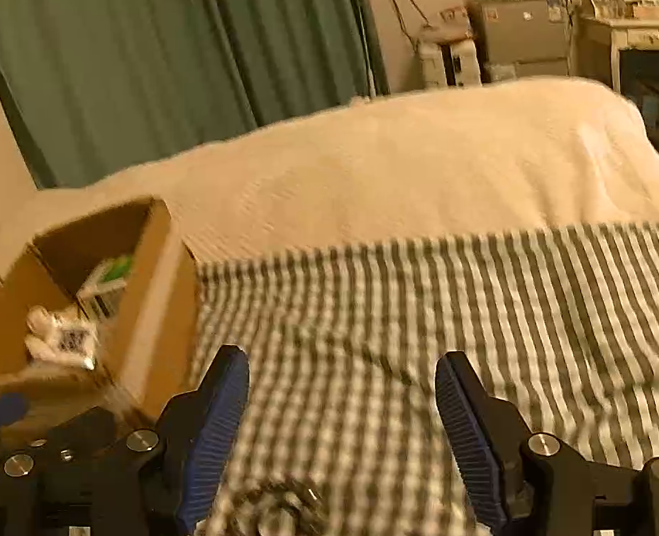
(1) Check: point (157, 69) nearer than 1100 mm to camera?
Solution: no
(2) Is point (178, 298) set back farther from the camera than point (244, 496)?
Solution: yes
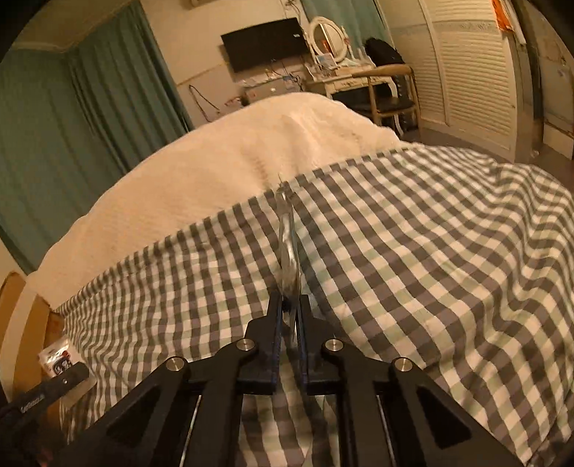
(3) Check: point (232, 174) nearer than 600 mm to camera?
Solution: yes
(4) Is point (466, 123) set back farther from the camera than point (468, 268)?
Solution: yes
